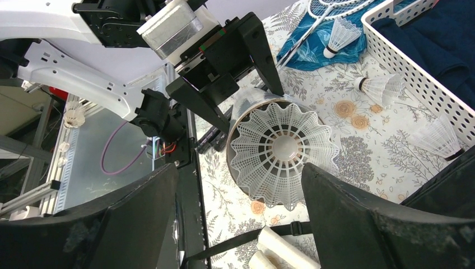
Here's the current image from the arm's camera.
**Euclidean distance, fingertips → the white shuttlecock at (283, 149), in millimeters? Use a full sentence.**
From the fingertips, the distance to the white shuttlecock at (283, 149) comes to 35 millimeters.

